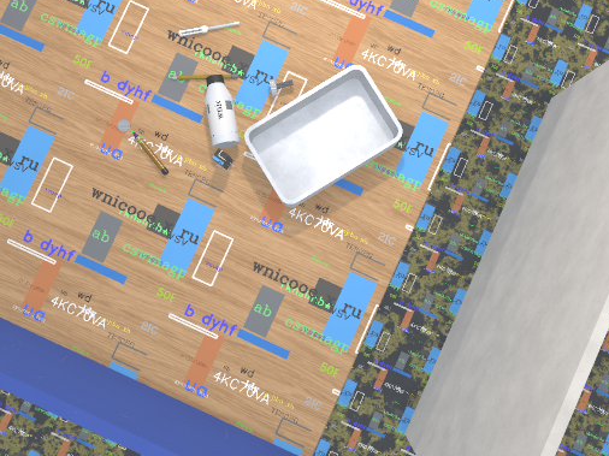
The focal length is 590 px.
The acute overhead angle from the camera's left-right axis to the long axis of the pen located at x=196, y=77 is 1 degree.
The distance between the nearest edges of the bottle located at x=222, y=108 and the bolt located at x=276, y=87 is 69 mm.
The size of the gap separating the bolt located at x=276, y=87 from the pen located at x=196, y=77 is 56 mm.
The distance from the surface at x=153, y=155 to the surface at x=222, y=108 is 148 mm.
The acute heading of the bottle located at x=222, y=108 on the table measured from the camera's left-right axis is 80 degrees.
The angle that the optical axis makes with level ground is 87 degrees.
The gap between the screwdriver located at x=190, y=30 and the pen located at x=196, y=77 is 68 mm.
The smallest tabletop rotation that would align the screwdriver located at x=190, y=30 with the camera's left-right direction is 11 degrees.
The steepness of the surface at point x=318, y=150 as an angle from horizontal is 0 degrees.
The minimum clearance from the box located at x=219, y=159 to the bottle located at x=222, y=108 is 10 mm.
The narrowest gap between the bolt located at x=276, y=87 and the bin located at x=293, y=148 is 32 mm.
